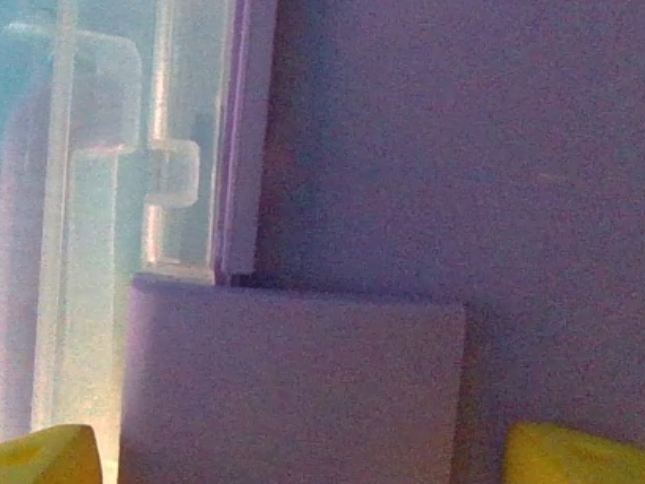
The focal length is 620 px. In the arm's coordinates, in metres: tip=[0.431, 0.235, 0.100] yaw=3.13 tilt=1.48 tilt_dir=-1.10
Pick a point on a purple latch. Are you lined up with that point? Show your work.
Purple latch: pixel (287, 440)
Spot straight below the gripper: (298, 454)
Gap right in the image ~ 0.009 m
Gap up in the image ~ -0.001 m
Image right, in the arm's axes = (cos(yaw), sin(yaw)) = (cos(3.13), sin(3.13)) = (-1.000, 0.012)
Image up, in the arm's axes = (-sin(yaw), cos(yaw)) = (-0.012, -1.000)
Move = gap right * image right + gap up * image up = 0.009 * (-1.000, 0.012) + (-0.001) * (-0.012, -1.000) = (-0.009, 0.001) m
New position = tip + move = (0.431, 0.235) + (-0.009, 0.001) = (0.422, 0.236) m
Distance to move = sqrt((-0.009)**2 + 0.001**2) = 0.009 m
Lined up (within 0.02 m)? 0.009 < 0.02, so yes
